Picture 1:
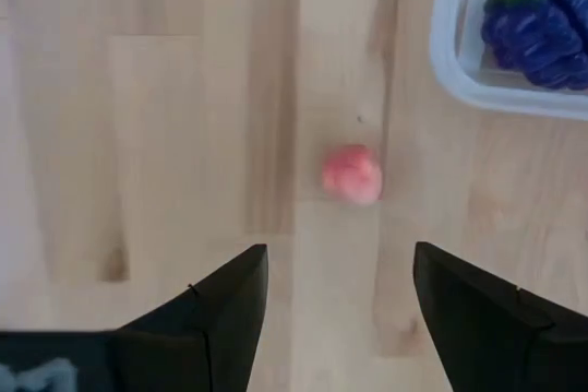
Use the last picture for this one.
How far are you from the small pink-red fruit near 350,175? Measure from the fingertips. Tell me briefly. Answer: I'd put it at 6.0 centimetres.
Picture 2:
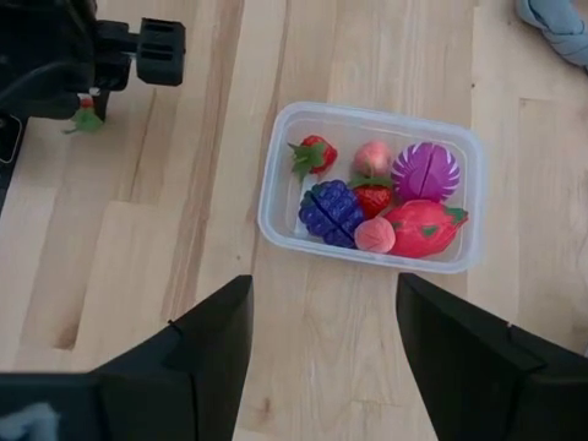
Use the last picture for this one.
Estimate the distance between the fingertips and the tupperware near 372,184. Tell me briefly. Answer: About 23.9 centimetres straight-line.
